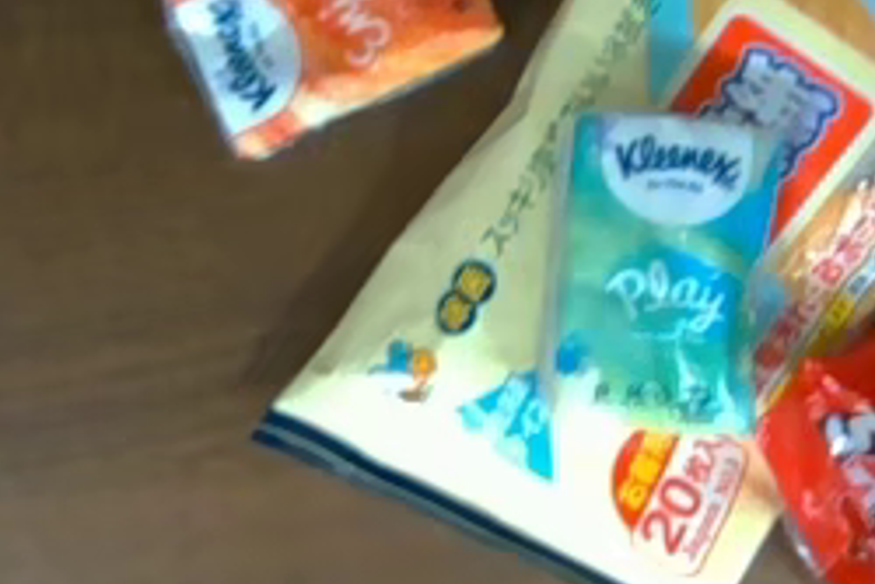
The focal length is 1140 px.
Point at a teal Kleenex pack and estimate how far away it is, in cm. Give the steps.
Location: (656, 257)
Edges: (644, 420), (679, 117)
Span in pixels = √((679 − 644)² + (420 − 117)²) = 305 px
Real span ≈ 7.1 cm
Depth = focal length × real span / span in pixels = 1140 × 7.1 / 305 = 26.5 cm
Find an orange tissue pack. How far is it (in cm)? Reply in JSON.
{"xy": [330, 1], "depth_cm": 28.2}
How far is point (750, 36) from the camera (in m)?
0.28
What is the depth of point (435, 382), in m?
0.29
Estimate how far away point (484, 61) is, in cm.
31.4
